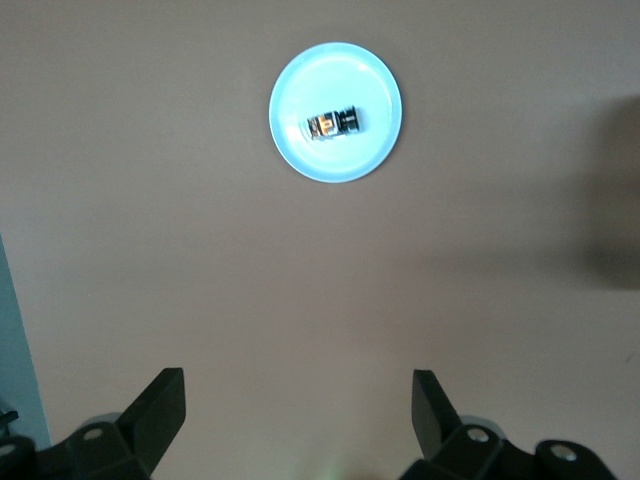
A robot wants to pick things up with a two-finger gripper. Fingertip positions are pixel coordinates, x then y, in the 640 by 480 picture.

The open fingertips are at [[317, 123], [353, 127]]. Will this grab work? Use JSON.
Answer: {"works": false, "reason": "too_narrow"}

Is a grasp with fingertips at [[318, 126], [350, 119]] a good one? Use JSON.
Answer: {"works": false, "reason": "too_narrow"}

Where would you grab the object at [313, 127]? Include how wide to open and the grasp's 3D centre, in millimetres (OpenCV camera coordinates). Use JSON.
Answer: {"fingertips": [[331, 106], [339, 144]], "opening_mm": 53, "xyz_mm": [17, -167, 546]}

